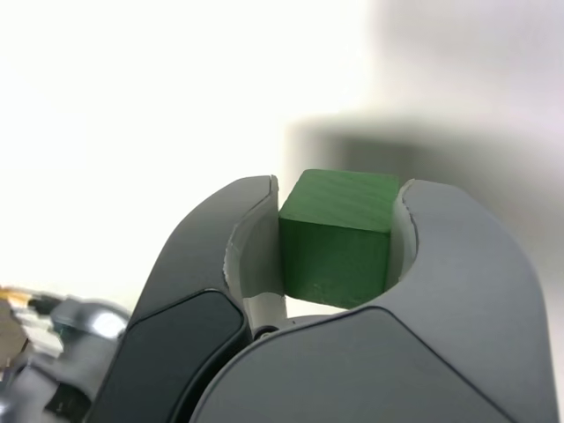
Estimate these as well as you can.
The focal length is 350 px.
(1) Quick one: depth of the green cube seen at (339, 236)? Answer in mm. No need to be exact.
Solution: about 109 millimetres
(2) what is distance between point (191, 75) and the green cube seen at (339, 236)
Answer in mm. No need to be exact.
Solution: about 156 millimetres
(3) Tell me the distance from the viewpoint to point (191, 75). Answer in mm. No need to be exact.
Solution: about 211 millimetres
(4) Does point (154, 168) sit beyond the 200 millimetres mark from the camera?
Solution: yes
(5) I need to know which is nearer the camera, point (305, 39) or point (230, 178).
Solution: point (305, 39)
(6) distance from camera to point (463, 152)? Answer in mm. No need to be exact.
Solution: about 194 millimetres
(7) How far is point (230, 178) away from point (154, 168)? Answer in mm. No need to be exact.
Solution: about 61 millimetres
